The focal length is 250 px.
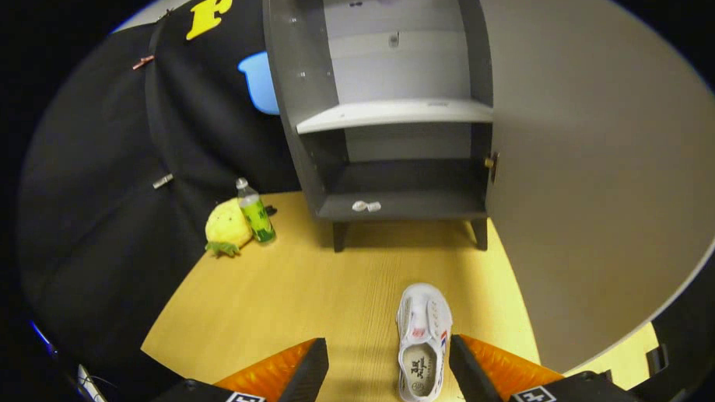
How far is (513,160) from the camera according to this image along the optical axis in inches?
11.15

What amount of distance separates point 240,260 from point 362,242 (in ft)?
1.074

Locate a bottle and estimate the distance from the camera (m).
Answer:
(255, 211), 0.590 m

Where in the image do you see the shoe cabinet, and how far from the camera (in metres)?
(394, 94), 0.620 metres

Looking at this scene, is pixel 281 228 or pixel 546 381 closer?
pixel 546 381

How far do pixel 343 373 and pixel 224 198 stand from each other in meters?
0.853

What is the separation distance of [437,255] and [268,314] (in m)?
0.370

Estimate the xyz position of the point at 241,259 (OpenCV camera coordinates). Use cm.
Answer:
(-30.8, 16.3, 60.5)

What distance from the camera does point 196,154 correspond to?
815 mm

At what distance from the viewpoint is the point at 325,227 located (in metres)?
0.661

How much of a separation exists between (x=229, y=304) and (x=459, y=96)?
31.12 inches

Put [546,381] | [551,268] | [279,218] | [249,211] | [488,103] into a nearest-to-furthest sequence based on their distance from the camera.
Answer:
[546,381]
[551,268]
[488,103]
[249,211]
[279,218]

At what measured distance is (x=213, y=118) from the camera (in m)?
0.752

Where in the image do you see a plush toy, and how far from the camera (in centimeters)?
(227, 228), 59.5 centimeters

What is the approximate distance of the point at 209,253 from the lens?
0.660m

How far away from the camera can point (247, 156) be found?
0.838 metres

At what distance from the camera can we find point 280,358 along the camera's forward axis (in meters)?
0.100

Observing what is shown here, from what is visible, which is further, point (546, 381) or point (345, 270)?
point (345, 270)

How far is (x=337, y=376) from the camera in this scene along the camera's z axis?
0.959 ft

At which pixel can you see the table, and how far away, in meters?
[289,296], 0.463 meters

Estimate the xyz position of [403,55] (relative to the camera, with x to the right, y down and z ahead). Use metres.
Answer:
(0.100, -0.436, 0.549)
